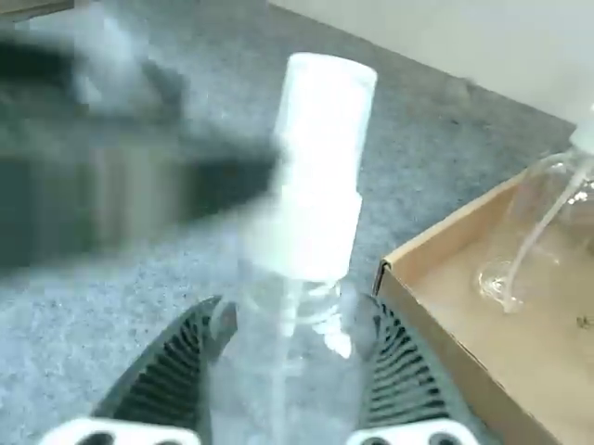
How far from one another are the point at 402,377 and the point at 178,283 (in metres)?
0.195

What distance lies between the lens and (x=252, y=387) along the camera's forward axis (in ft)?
0.340

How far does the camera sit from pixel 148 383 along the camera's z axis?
0.275 feet

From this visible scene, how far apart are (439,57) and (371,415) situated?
44.1 cm

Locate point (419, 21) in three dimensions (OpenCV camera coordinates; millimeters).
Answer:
(118, -213, 444)

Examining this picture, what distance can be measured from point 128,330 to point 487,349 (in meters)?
0.199

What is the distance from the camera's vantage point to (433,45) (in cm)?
44.5

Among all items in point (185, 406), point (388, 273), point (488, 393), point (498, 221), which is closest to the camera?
point (185, 406)

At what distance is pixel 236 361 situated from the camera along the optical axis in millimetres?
103

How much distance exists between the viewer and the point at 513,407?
0.179 m

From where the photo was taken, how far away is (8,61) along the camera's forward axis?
0.080 metres

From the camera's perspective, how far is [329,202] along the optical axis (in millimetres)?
92

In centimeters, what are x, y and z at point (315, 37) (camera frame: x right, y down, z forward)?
(0.9, -22.2, 50.1)

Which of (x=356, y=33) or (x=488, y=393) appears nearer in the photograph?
(x=488, y=393)

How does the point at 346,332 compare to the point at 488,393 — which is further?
the point at 488,393

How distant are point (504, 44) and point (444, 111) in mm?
86

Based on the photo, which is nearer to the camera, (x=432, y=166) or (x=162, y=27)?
(x=432, y=166)

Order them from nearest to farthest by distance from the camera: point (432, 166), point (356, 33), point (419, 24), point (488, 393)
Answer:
point (488, 393)
point (432, 166)
point (419, 24)
point (356, 33)

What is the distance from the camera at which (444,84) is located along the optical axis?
430mm

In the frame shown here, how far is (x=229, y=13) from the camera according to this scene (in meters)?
0.541

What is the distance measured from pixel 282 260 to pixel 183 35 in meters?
0.479

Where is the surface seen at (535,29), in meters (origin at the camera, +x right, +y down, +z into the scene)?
(0.202, -0.173, 0.373)

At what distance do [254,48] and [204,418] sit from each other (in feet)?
1.506
